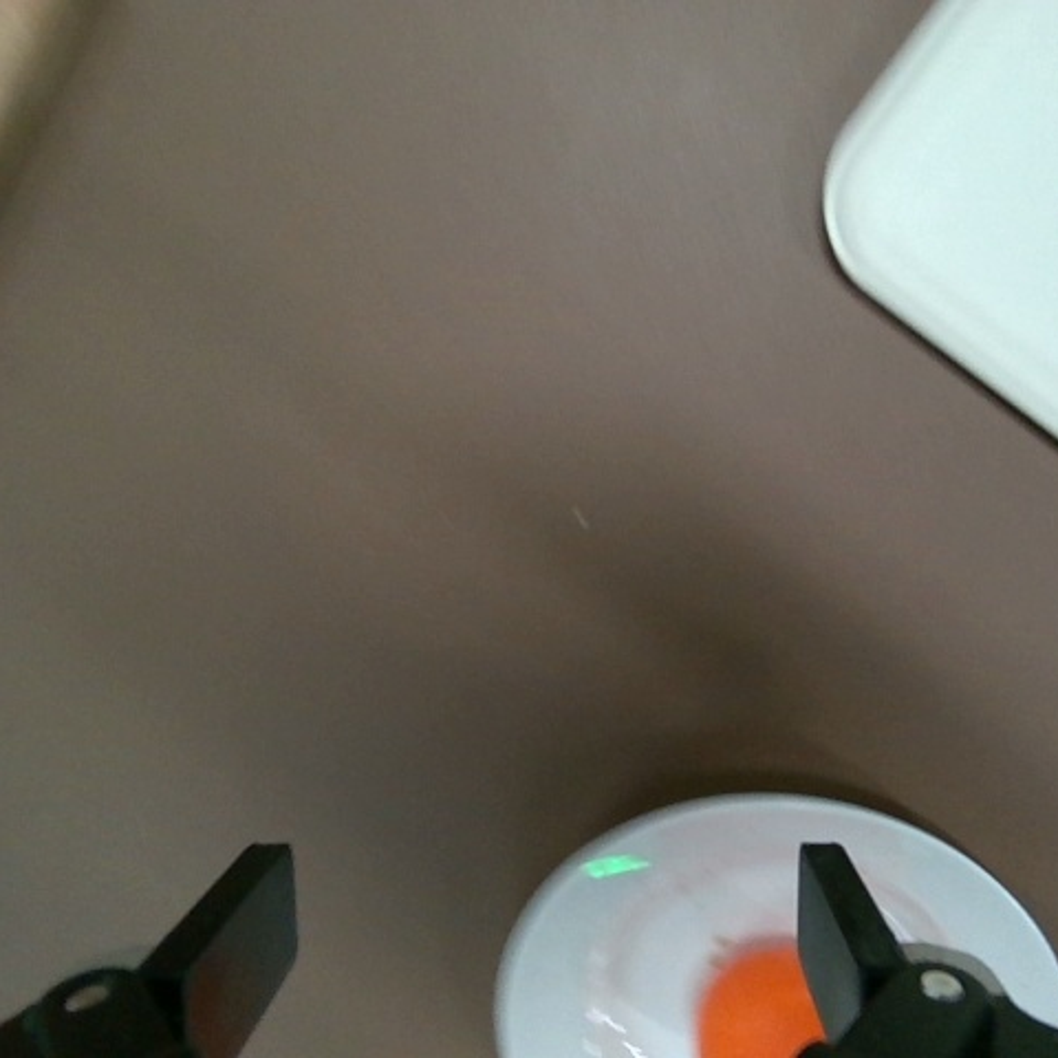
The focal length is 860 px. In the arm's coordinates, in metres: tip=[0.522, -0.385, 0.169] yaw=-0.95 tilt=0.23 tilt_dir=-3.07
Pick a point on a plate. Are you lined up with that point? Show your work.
Plate: pixel (627, 926)
Spot straight below the gripper: (630, 570)
Offset right in the image ≈ -0.002 m
Offset up in the image ≈ -0.154 m
Image right, in the arm's axes = (cos(yaw), sin(yaw)) = (cos(-0.95), sin(-0.95)) = (0.582, -0.813)
Image up, in the arm's axes = (-sin(yaw), cos(yaw)) = (0.813, 0.582)
Move = offset right × image right + offset up × image up = -0.002 × (0.582, -0.813) + (-0.154) × (0.813, 0.582) = (-0.126, -0.088) m
Target = tip + move = (0.522, -0.385) + (-0.126, -0.088) = (0.396, -0.473) m
Distance to move = √((-0.126)² + (-0.088)²) = 0.154 m
Lined up (within 0.02 m)? 0.154 ≥ 0.02, so no
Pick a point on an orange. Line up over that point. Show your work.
Orange: pixel (757, 1008)
Spot straight below the gripper: (630, 570)
Offset right in the image ≈ 0.054 m
Offset up in the image ≈ -0.192 m
Image right, in the arm's axes = (cos(yaw), sin(yaw)) = (cos(-0.95), sin(-0.95)) = (0.582, -0.813)
Image up, in the arm's axes = (-sin(yaw), cos(yaw)) = (0.813, 0.582)
Move = offset right × image right + offset up × image up = 0.054 × (0.582, -0.813) + (-0.192) × (0.813, 0.582) = (-0.125, -0.156) m
Target = tip + move = (0.522, -0.385) + (-0.125, -0.156) = (0.397, -0.541) m
Distance to move = √((-0.125)² + (-0.156)²) = 0.200 m
Lined up to begin with (within 0.02 m)? 0.200 ≥ 0.02, so no
